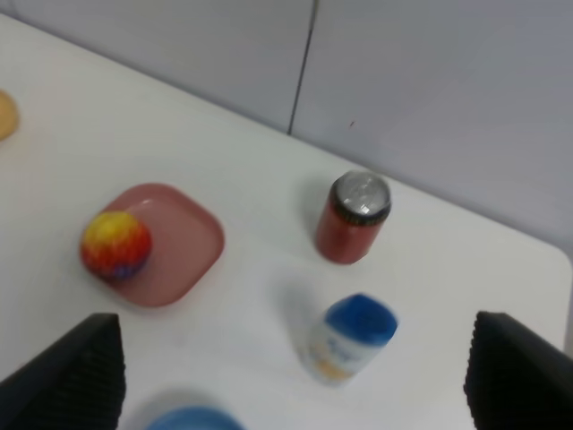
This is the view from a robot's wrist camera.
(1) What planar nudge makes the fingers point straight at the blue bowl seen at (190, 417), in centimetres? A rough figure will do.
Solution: Left 8 centimeters, then down 27 centimeters
